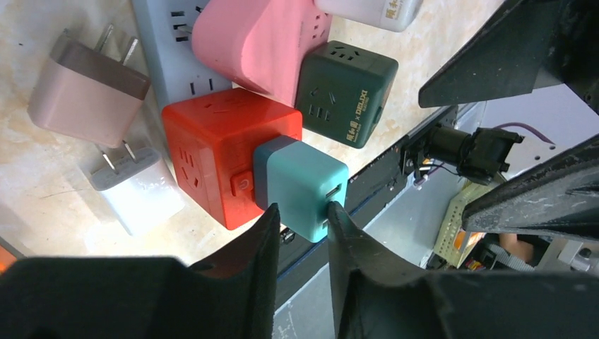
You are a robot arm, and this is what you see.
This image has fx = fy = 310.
(1) Shifting the gripper to the camera's right: is that moving closer to the white power strip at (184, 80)?
Solution: No
(2) If the image were rotated 180 degrees, which side of the white power strip would the teal plug be on, left or right?
Solution: Left
(3) Calling sorted(objects, key=lambda o: o.y) on pixel coordinates with y pointing down, which is last, the teal plug or the dark green cube at (346, 73)?
Solution: The teal plug
(4) Ranking the objects by how close they appear to the image's bottom edge, closest first, does the white power strip rank above the teal plug?
Solution: No
